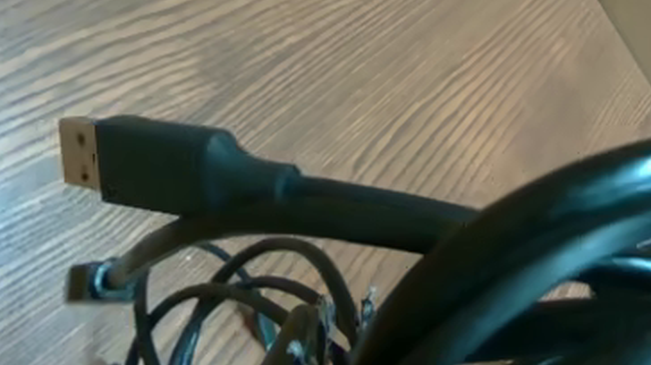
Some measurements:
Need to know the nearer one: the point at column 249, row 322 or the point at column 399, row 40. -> That's the point at column 249, row 322.
